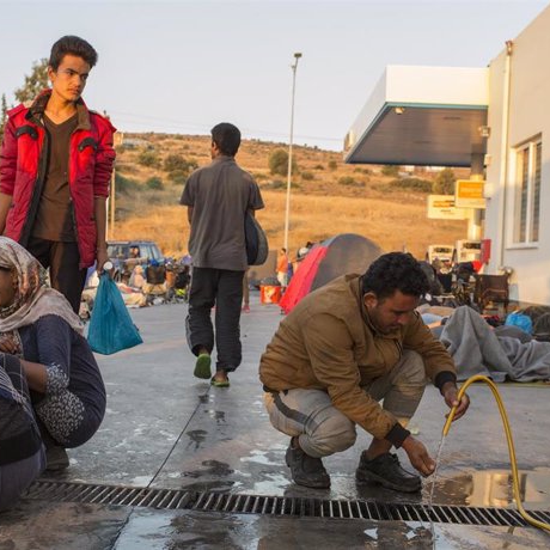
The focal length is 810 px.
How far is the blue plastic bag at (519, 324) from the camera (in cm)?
1020.3
